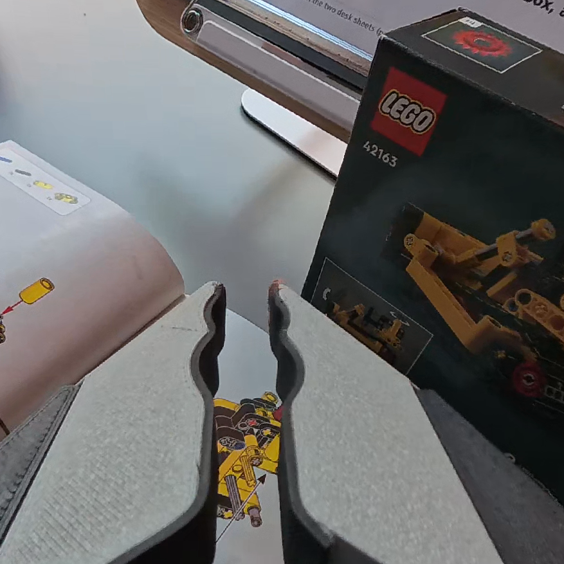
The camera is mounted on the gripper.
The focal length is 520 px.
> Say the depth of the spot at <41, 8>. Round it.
approx. 0.41 m
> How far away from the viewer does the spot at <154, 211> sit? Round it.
approx. 0.27 m
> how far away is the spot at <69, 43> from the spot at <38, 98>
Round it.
approx. 0.08 m
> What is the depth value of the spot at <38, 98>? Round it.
approx. 0.32 m
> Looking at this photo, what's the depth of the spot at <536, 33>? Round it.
approx. 0.22 m
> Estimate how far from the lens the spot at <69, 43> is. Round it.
approx. 0.38 m
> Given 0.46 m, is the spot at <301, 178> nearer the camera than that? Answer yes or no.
yes
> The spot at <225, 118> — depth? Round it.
approx. 0.35 m
